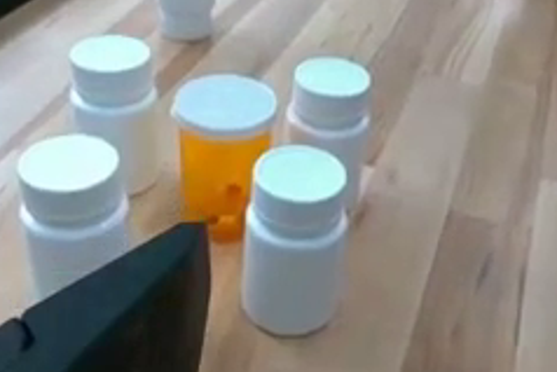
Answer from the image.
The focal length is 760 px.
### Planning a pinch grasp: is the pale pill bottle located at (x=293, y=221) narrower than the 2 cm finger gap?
No.

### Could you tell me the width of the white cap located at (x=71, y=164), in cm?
Approx. 3.2 cm.

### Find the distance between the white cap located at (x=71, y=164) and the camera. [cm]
Approx. 27.6 cm.

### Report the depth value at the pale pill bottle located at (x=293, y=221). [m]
Approx. 0.279 m.

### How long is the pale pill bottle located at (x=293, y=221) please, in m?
Approx. 0.078 m.

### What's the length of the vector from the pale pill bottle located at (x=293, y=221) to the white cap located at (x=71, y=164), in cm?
Approx. 8.4 cm.

